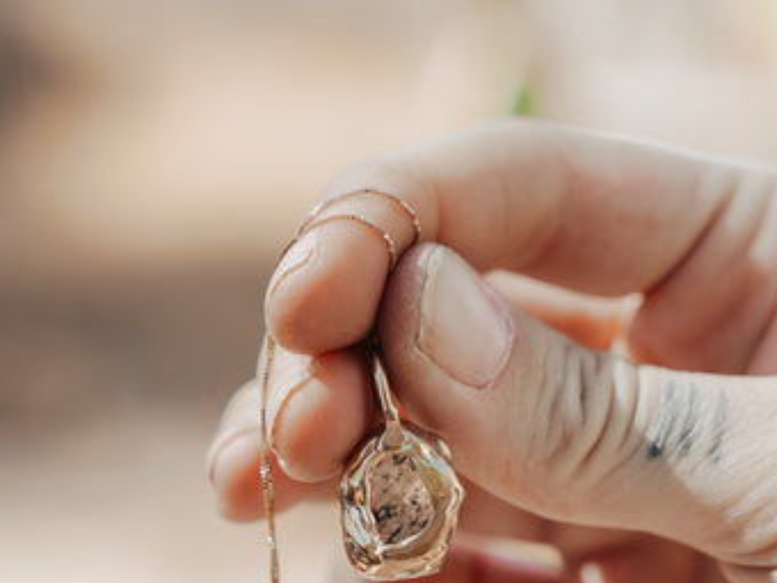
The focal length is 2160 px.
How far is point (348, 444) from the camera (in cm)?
26.9
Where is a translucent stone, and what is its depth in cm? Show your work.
Position in the image: (398, 499)
Opposite edges: (389, 453), (405, 538)
Span in the image = √((405 - 389)² + (538 - 453)²) = 86 px
True span ≈ 1.0 cm
Distance from the camera = focal length · true span / span in the image = 2160 · 1.0 / 86 = 25.1 cm
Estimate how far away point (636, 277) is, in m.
0.32
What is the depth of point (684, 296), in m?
0.32
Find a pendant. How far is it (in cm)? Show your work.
Position in the image: (398, 497)
Opposite edges: (375, 353), (401, 577)
Span in the image = √((401 - 375)² + (577 - 353)²) = 226 px
True span ≈ 2.7 cm
Distance from the camera = focal length · true span / span in the image = 2160 · 2.7 / 226 = 25.8 cm
